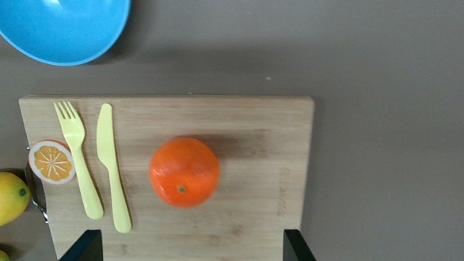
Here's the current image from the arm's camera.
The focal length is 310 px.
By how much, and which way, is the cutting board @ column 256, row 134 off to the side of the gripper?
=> 59 millimeters right.
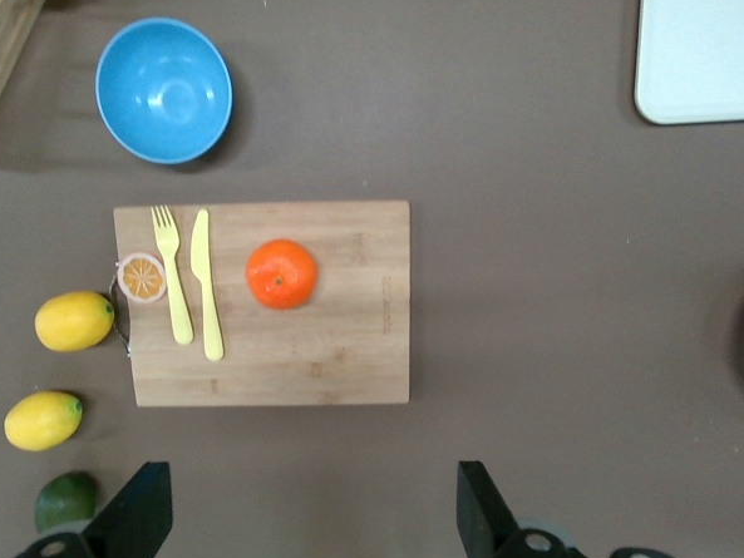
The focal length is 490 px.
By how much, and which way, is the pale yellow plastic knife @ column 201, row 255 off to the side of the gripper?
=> 153 millimeters left.
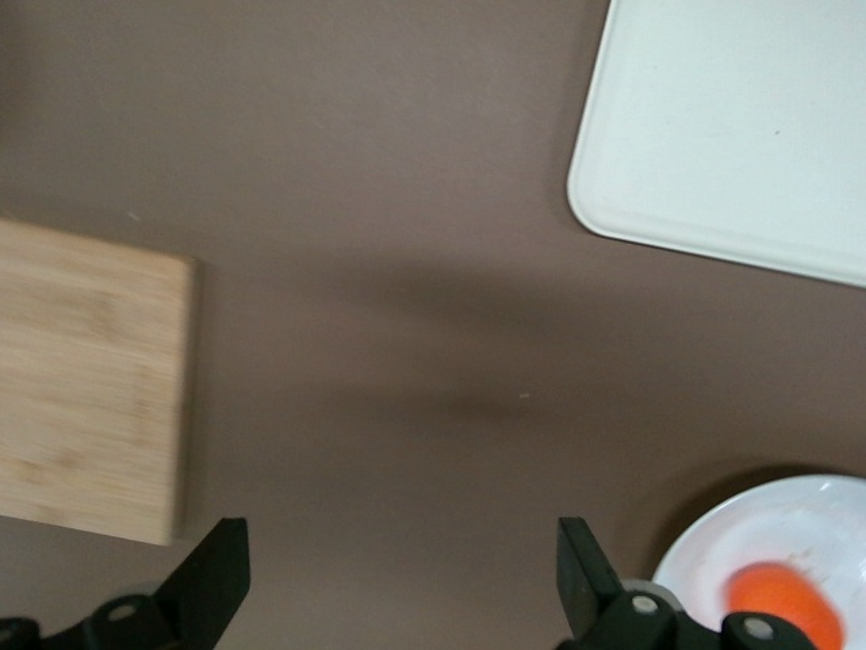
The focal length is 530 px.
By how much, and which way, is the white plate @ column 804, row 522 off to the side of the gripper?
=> 300 millimeters right.
